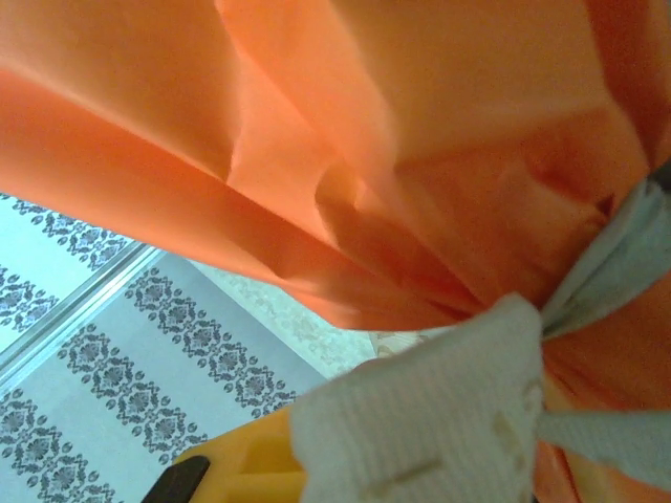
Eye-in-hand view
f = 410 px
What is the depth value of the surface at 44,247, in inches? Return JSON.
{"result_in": 22.4}
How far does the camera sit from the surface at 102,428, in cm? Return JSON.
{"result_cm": 61.9}
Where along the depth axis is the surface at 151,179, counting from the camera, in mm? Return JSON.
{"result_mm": 77}
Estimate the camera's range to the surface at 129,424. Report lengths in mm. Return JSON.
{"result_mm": 623}
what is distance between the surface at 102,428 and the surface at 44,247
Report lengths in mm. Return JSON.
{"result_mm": 282}
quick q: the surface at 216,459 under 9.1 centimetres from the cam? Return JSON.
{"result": true}
